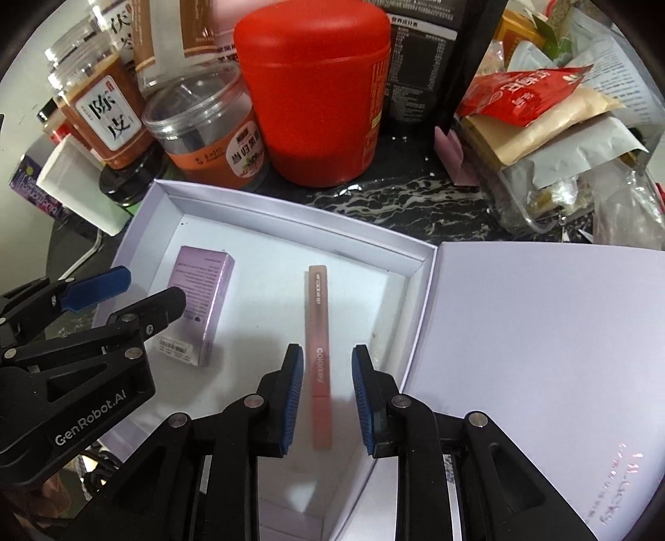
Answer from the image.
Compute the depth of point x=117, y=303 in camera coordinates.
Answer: 0.158 m
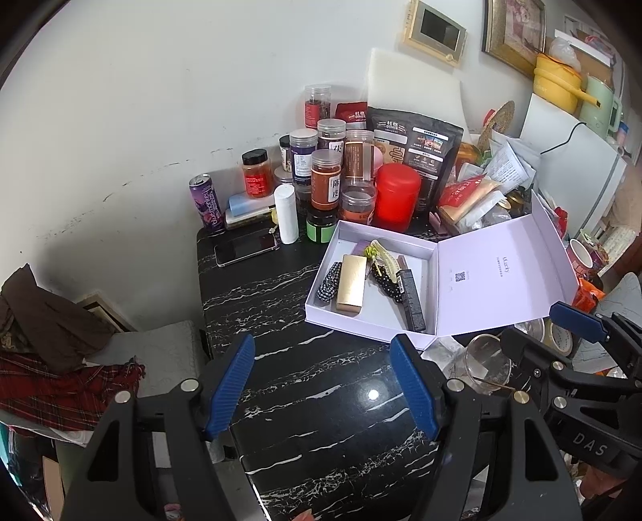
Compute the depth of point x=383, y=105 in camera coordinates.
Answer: 0.509 m
